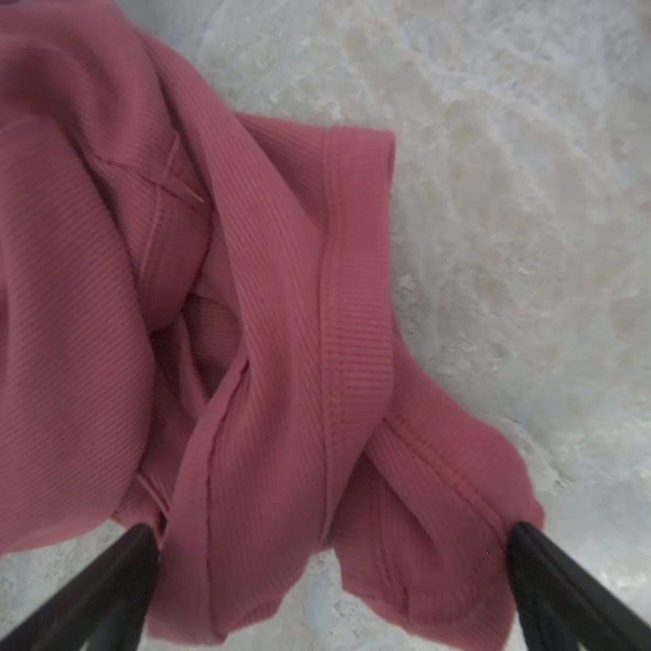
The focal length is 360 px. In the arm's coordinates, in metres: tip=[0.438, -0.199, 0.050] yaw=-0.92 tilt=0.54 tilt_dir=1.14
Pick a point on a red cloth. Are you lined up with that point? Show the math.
Red cloth: at (107, 329)
Spot straight below the gripper: (330, 543)
Error right in the image ≈ -0.071 m
Error up in the image ≈ 0.053 m
Image right, in the arm's axes = (cos(yaw), sin(yaw)) = (cos(-0.92), sin(-0.92)) = (0.606, -0.796)
Image up, in the arm's axes = (-sin(yaw), cos(yaw)) = (0.796, 0.606)
Move = error right × image right + error up × image up = -0.071 × (0.606, -0.796) + 0.053 × (0.796, 0.606) = (-0.001, 0.089) m
Target = tip + move = (0.438, -0.199) + (-0.001, 0.089) = (0.437, -0.110) m
Length of the move = √((-0.001)² + 0.089²) = 0.089 m
Lined up (within 0.02 m)? 0.089 ≥ 0.02, so no
